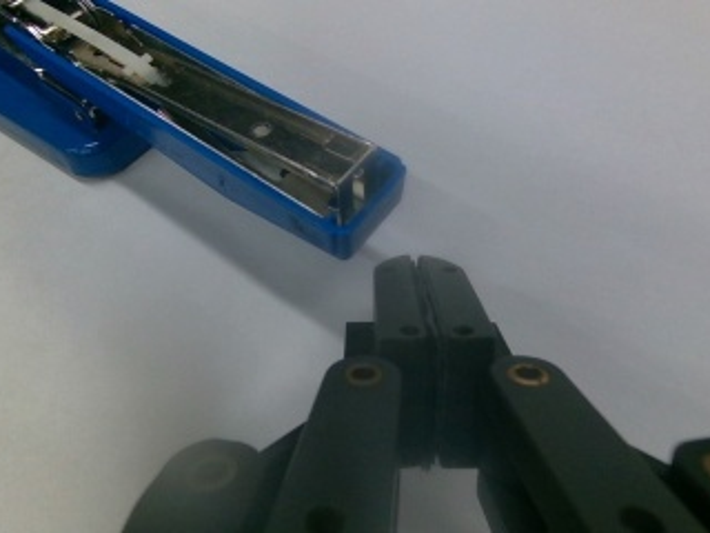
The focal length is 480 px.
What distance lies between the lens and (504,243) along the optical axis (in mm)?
136

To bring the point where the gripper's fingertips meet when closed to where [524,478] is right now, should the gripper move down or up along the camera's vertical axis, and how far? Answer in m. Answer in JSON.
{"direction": "down", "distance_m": 0.019}

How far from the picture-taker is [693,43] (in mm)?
181

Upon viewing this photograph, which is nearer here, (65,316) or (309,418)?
(309,418)

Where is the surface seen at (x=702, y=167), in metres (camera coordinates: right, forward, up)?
(0.112, 0.150, 0.032)

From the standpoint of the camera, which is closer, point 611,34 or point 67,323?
point 67,323

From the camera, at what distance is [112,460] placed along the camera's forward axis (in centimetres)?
10.8

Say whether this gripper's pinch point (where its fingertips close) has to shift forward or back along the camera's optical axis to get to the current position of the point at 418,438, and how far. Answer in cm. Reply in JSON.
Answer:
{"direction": "back", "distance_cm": 3.3}

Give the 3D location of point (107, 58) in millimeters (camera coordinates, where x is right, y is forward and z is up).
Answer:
(-63, 125, 53)

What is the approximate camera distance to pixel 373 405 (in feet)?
0.208

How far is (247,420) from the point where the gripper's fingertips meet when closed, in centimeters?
4.8

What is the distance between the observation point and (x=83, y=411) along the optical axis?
0.113m

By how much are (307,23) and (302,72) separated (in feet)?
0.091

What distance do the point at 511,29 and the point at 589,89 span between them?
1.57 inches

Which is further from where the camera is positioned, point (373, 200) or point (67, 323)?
point (67, 323)

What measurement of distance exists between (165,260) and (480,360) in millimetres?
93

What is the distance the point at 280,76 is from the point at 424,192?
2.70 inches

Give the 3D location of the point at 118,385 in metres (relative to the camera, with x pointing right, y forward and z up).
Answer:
(-0.056, 0.116, -0.028)

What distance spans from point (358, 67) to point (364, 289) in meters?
0.088

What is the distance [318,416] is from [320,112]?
0.399 feet

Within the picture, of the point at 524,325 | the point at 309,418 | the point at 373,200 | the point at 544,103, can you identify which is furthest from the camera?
the point at 544,103

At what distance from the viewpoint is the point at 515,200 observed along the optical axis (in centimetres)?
14.3

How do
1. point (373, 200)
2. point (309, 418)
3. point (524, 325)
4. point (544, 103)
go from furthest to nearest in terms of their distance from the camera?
1. point (544, 103)
2. point (524, 325)
3. point (373, 200)
4. point (309, 418)

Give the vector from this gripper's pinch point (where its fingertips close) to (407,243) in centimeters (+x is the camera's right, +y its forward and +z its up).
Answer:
(0.2, 2.4, 1.3)

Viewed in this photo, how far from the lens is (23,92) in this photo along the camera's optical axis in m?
0.146

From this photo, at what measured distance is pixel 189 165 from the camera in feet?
0.392

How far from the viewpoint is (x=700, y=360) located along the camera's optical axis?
11.9 centimetres
